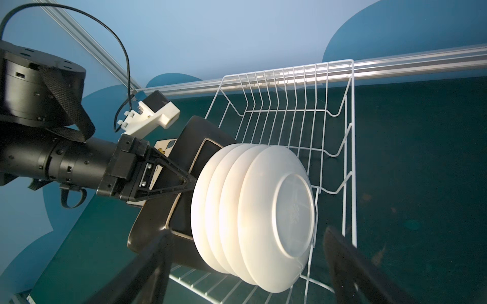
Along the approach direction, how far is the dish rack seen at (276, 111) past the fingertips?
42.1cm.
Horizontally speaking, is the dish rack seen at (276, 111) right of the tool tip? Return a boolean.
True
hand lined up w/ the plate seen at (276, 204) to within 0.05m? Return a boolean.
False
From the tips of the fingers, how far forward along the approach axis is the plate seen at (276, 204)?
11.2cm.
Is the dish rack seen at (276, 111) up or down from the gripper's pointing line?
Down.
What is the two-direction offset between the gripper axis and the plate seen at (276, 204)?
Right: 4.3cm, down: 8.9cm.
